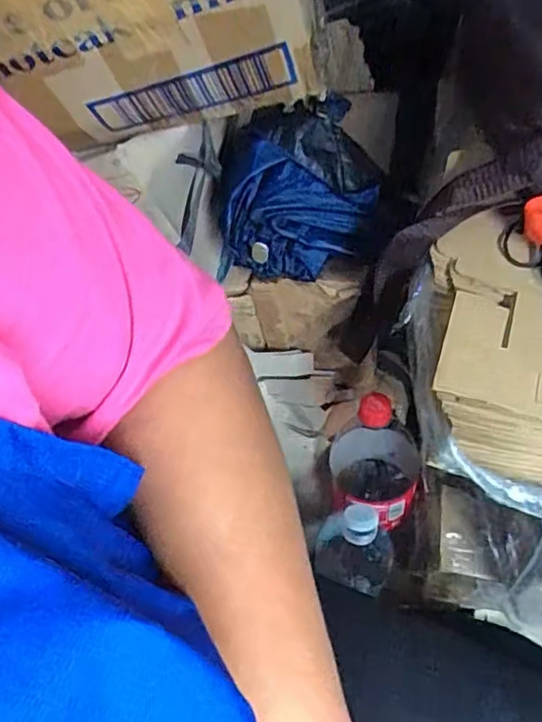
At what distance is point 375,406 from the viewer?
1.835 ft

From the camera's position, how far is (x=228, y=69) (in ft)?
1.421

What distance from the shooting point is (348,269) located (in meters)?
0.532

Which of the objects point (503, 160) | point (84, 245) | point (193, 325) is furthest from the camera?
point (503, 160)

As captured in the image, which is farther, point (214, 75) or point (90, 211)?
point (214, 75)

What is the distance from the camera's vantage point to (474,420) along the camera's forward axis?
372mm

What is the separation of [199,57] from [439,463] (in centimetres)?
32.6

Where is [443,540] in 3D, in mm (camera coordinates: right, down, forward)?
(164, 171, 565)

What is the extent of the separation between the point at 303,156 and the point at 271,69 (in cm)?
8.8

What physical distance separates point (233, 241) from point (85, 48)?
190 millimetres

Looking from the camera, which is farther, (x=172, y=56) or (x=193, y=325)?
(x=172, y=56)

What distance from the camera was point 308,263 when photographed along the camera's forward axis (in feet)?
1.734

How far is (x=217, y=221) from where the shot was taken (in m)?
0.588

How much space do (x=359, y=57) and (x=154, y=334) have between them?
0.628 meters

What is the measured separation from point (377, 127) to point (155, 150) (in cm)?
38.3

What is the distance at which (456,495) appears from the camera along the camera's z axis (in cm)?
58.3

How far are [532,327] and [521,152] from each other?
13.0 centimetres

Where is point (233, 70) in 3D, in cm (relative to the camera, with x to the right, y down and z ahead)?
(-2.8, -21.3, 43.4)

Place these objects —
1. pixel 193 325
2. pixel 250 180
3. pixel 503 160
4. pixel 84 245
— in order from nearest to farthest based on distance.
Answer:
pixel 84 245, pixel 193 325, pixel 503 160, pixel 250 180

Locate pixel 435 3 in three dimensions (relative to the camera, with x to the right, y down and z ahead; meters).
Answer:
(0.174, -0.379, 0.627)

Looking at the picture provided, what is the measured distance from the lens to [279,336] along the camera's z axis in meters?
0.609

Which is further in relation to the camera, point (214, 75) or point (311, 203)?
point (311, 203)

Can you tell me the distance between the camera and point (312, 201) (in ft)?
1.703
